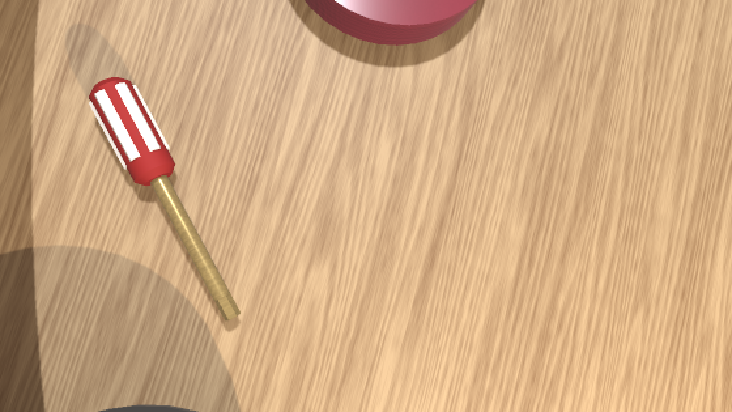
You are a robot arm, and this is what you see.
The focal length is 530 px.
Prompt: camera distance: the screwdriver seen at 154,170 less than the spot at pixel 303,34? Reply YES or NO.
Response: YES

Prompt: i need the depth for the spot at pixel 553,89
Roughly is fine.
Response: 28 cm

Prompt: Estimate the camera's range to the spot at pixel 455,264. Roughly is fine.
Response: 26 cm

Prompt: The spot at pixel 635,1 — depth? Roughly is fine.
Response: 29 cm

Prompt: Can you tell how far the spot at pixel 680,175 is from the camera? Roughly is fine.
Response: 29 cm

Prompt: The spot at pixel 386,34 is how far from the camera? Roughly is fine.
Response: 25 cm

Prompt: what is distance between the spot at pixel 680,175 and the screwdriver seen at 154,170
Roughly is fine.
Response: 27 cm

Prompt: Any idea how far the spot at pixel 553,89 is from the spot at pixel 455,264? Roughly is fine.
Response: 11 cm

